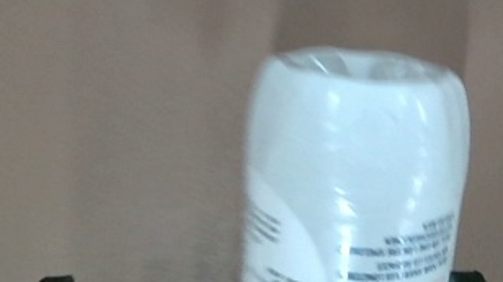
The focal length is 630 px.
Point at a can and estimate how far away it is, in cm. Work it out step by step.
Pixel: (358, 201)
Opposite edges: (243, 243), (455, 254)
Size in pixels = √((455 − 243)² + (254 − 243)²) = 212 px
True size ≈ 7.1 cm
Distance = focal length × true size ÷ size in pixels = 630 × 7.1 ÷ 212 = 21.1 cm
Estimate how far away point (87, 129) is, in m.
0.262
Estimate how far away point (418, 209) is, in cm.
19.7
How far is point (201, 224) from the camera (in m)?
0.268
